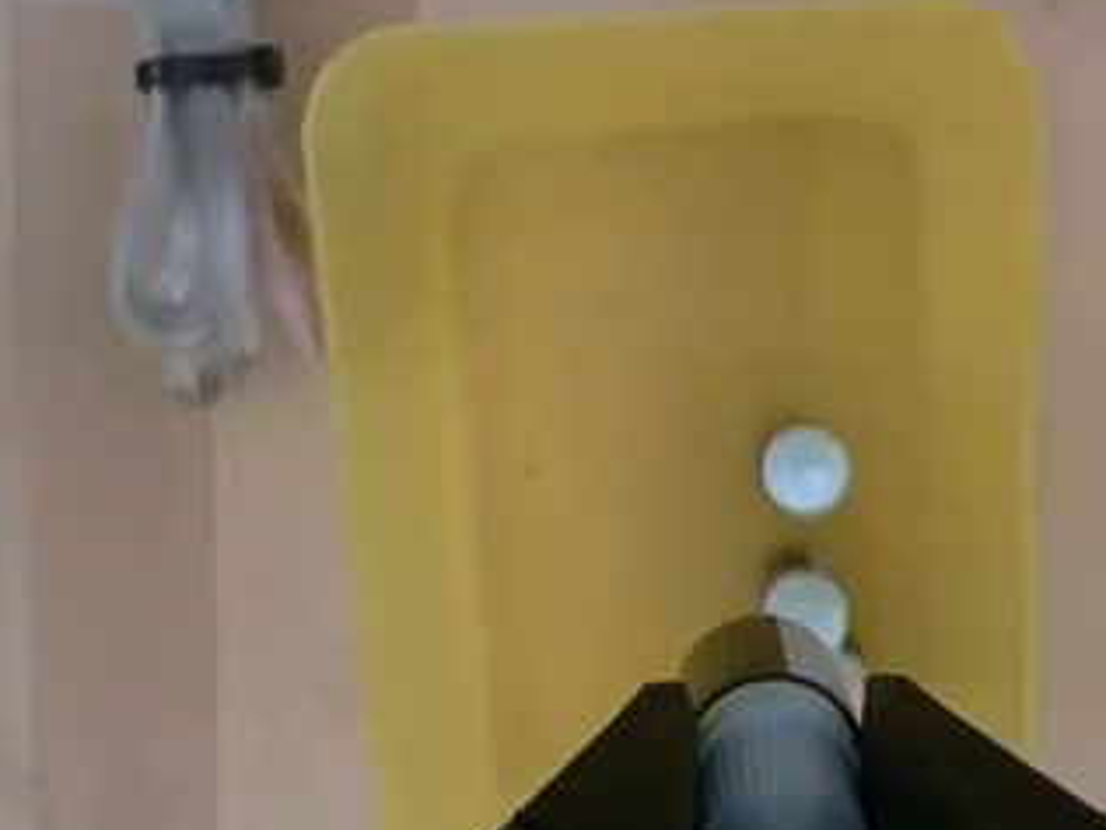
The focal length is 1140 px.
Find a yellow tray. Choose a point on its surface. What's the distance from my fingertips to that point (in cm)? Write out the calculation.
Where the fingertips would meet: at (780, 738), depth ≈ 11.0 cm
Yellow tray: at (677, 218), depth ≈ 25.6 cm
Forward = object depth - fingertip depth = 25.6 - 11.0 = 14.6 cm
Right of the fingertips ≈ -1.0 cm
Down from the fingertips ≈ -9.1 cm
Distance = √(forward² + right² + down²) = √(14.6² + (-1.0)² + (-9.1)²) = 17.2 cm
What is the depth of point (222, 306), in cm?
22.8
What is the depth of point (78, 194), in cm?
26.2
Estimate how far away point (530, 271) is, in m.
0.259
